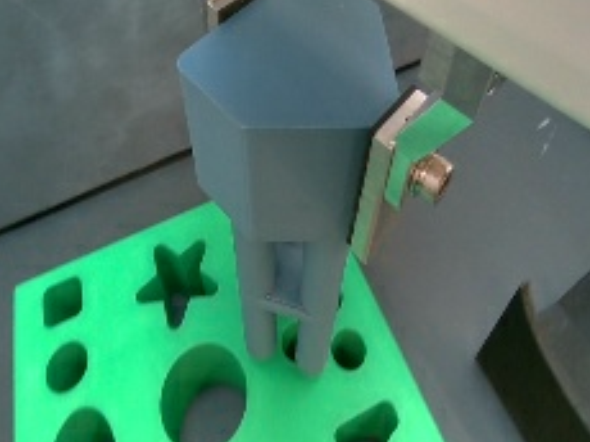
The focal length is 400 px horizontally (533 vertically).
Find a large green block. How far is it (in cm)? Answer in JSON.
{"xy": [101, 358], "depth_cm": 25.1}
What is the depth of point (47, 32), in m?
0.341
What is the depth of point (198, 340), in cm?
25.4
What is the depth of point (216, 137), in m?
0.133
